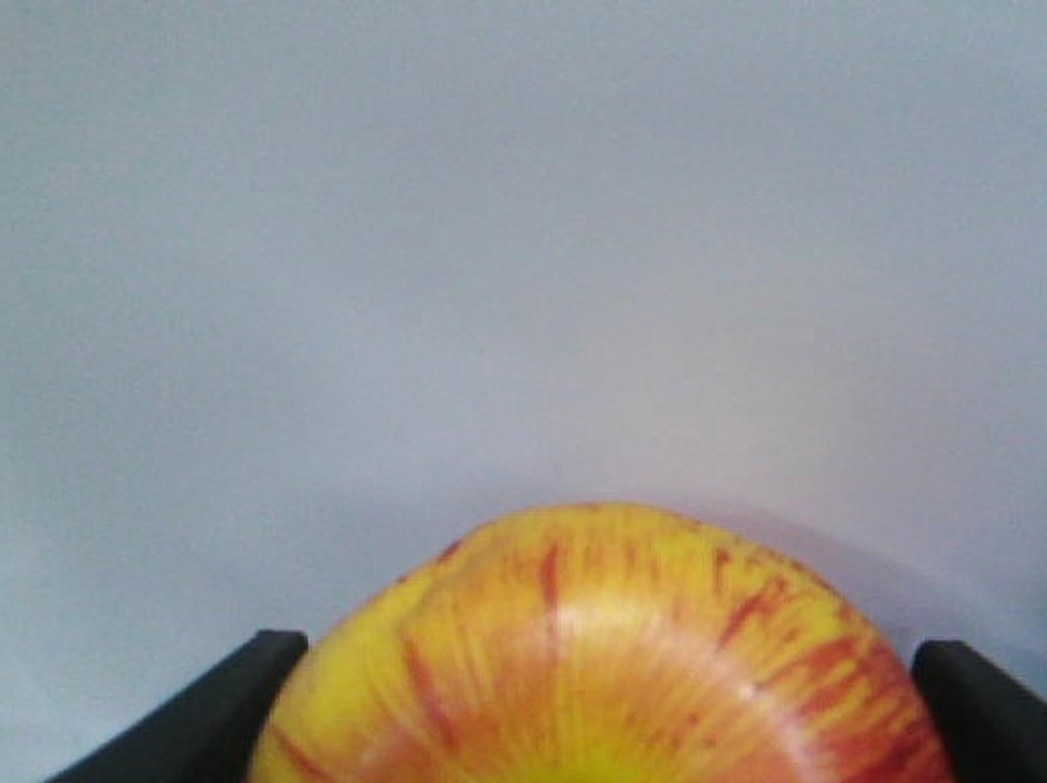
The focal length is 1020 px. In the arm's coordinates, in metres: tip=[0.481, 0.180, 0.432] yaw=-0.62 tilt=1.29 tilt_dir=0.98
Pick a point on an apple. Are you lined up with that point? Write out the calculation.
Apple: pixel (596, 755)
Spot straight below the gripper: (619, 713)
Gap right in the image: about 0.000 m
Gap up in the image: about -0.022 m
Image right, in the arm's axes = (cos(yaw), sin(yaw)) = (cos(-0.62), sin(-0.62)) = (0.814, -0.581)
Image up, in the arm's axes = (-sin(yaw), cos(yaw)) = (0.581, 0.814)
Move = gap right * image right + gap up * image up = 0.000 * (0.814, -0.581) + (-0.022) * (0.581, 0.814) = (-0.013, -0.018) m
Goal = tip + move = (0.481, 0.180) + (-0.013, -0.018) = (0.468, 0.162) m
Distance to move = sqrt((-0.013)^2 + (-0.018)^2) = 0.022 m
Lined up (within 0.02 m)? 0.022 >= 0.02, so no
